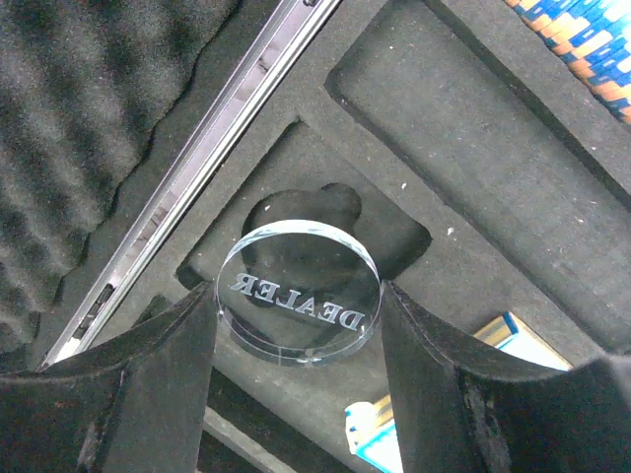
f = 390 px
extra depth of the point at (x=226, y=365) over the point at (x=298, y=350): 4.9 cm
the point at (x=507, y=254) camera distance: 14.3 cm
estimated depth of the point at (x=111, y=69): 12.4 cm
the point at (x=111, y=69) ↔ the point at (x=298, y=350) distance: 12.3 cm
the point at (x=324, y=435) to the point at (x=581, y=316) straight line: 14.5 cm
